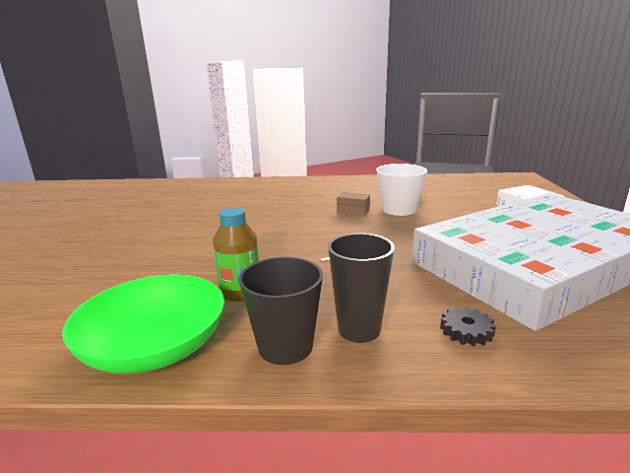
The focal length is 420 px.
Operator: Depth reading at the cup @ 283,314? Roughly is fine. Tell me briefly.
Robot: About 37 centimeters from the camera.
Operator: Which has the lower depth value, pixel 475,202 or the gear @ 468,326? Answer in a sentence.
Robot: The closer one is the gear @ 468,326.
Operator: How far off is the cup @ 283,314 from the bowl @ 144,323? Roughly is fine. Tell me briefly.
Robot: 19 centimeters or so.
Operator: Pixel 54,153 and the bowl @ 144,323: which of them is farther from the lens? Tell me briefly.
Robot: pixel 54,153
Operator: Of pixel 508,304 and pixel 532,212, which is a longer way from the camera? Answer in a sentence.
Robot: I think pixel 532,212.
